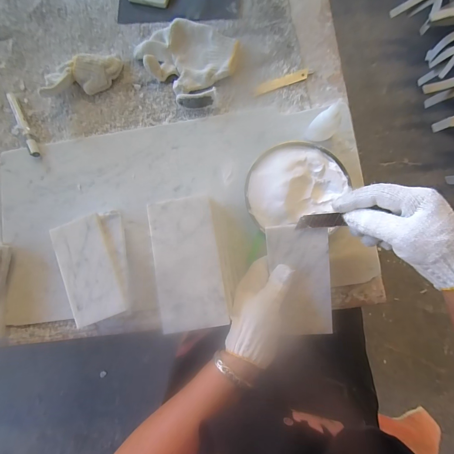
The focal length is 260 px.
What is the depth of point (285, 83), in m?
0.44
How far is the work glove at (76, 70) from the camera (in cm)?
45.1
